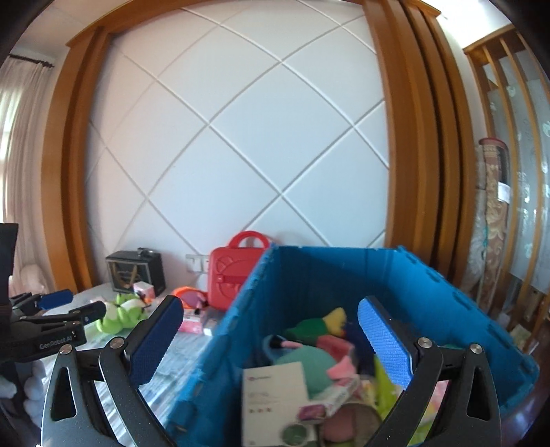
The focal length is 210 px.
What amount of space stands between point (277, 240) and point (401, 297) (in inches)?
20.58

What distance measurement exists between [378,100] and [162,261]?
1.232m

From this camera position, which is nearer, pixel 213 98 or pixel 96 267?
pixel 213 98

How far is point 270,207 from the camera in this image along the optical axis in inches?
33.07

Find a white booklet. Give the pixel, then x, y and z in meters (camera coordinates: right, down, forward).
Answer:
[273, 396], at (-0.001, 0.195, 0.182)

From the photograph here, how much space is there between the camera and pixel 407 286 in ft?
1.509

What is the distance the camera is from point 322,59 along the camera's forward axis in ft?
2.370

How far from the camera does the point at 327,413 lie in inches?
5.65

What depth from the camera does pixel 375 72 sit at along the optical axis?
0.723m

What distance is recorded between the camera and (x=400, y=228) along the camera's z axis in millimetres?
730

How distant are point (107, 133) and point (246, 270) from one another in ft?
3.288

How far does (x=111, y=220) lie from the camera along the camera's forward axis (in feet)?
2.790

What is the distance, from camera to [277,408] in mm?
166

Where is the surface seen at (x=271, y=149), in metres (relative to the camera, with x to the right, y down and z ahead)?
(-0.011, -0.291, 0.803)

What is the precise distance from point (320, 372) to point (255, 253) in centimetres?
51.8

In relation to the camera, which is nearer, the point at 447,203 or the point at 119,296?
the point at 119,296

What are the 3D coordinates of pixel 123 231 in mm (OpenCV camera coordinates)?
(-749, 32, 861)

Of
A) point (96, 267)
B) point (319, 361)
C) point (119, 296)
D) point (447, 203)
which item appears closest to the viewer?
point (319, 361)
